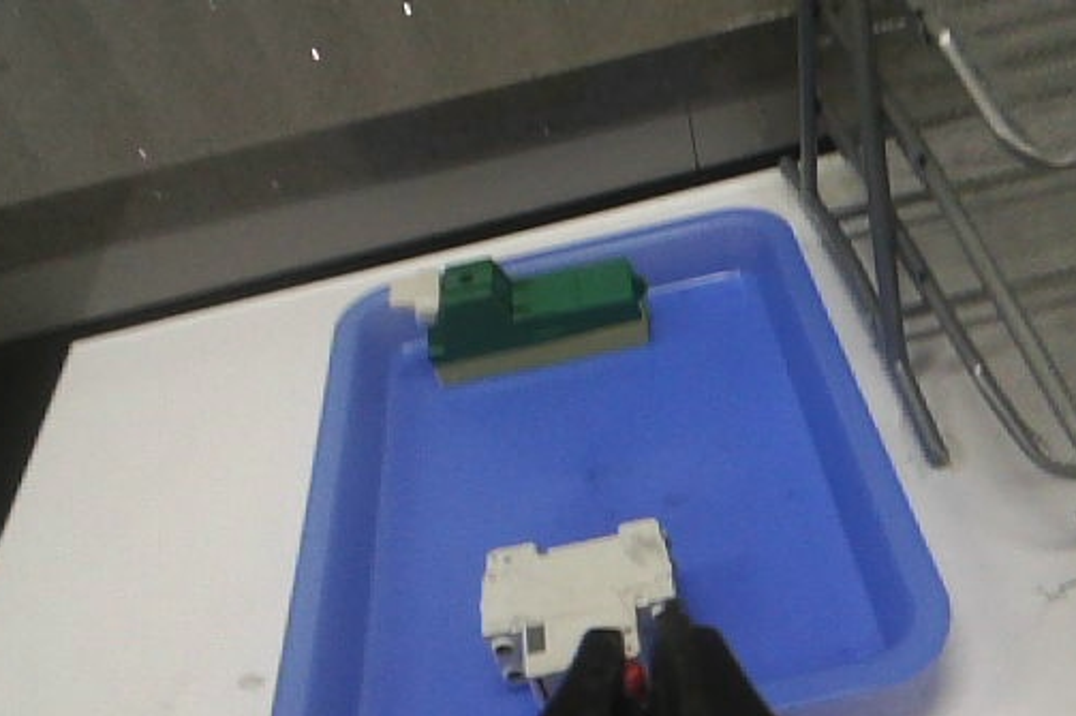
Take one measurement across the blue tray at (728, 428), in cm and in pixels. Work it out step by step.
Physical span ≈ 25.7 cm
Edges: (299, 556), (875, 436)
Apparent span = √((875 − 299)² + (556 − 436)²) = 588 px
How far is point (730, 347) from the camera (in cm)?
55.9
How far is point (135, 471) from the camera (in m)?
0.577
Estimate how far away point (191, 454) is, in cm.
57.9
